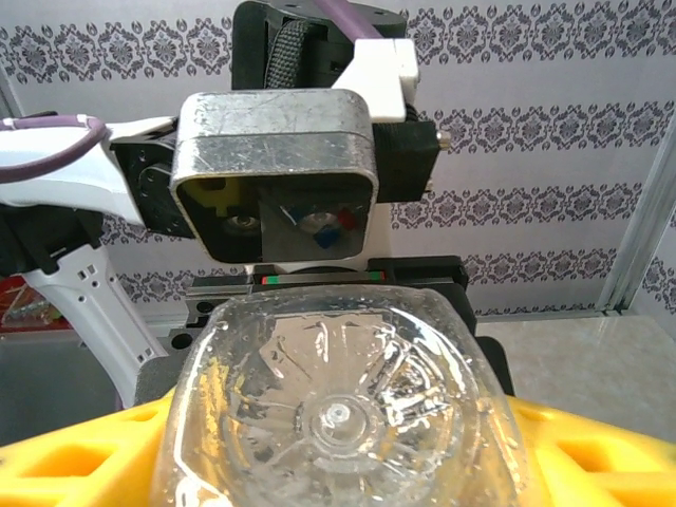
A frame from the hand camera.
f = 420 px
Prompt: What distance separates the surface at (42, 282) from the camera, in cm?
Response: About 37.1 centimetres from the camera.

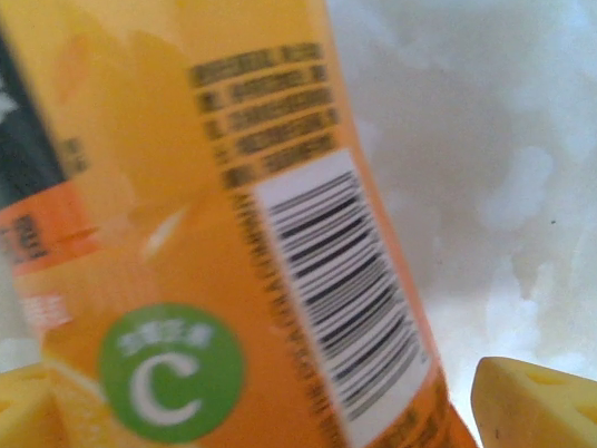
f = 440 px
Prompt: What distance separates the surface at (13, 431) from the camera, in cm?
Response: About 6.2 centimetres from the camera.

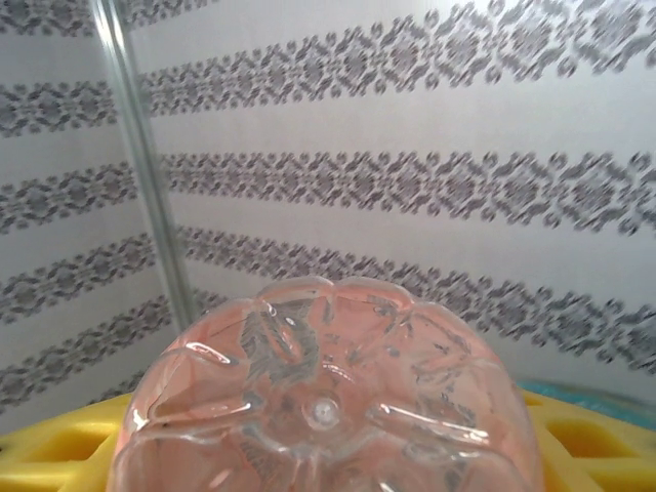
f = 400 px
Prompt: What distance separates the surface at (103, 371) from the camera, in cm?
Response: About 74.2 centimetres from the camera.

